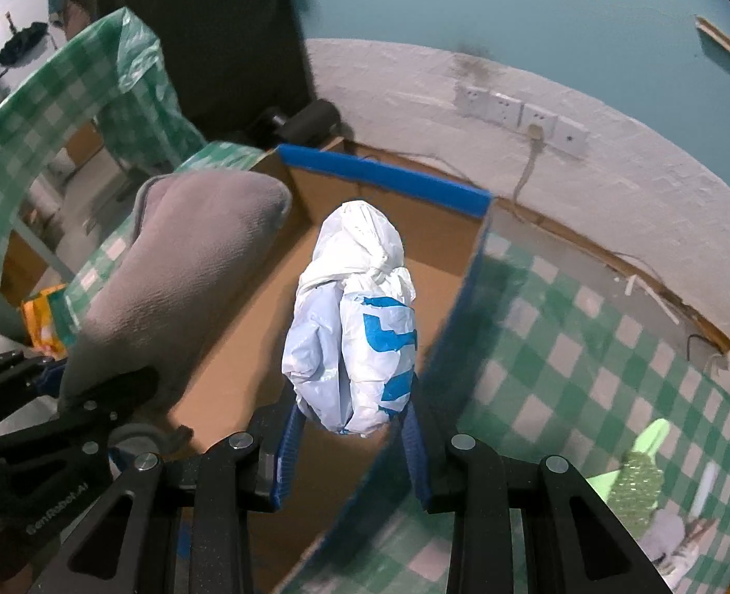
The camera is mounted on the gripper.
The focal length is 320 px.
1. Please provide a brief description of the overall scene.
A black gripper holds a bundled white plastic bag with blue markings above an open cardboard box edged with blue. A rolled, greyish-brown plush item lies at the left, and green and white checked material covers the surface at the right. Behind them is a wall with a white brick lower section, a blue upper section and a row of electrical sockets.
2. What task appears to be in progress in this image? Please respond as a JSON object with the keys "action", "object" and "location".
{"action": "holding and moving with a gripper", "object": "bundled white plastic bag with blue markings", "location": "over an open cardboard box"}
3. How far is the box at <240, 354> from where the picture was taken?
Estimated at 11.6 inches.
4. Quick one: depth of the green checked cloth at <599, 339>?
It's 9.9 inches away.
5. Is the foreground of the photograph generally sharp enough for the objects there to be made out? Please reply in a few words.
Yes, reasonably sharp.
